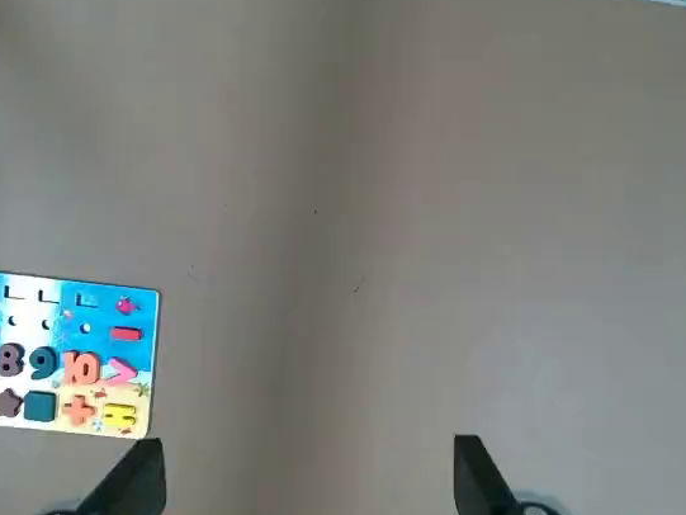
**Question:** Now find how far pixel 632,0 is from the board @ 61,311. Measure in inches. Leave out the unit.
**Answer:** 30

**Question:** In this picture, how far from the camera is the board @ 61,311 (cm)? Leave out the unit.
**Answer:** 56

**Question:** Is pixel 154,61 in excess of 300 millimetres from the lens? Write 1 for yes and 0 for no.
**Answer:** 1

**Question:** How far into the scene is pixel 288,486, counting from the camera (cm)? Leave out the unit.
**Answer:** 58

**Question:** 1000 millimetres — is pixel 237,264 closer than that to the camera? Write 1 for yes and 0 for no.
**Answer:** 1

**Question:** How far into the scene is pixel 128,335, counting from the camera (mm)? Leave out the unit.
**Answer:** 565

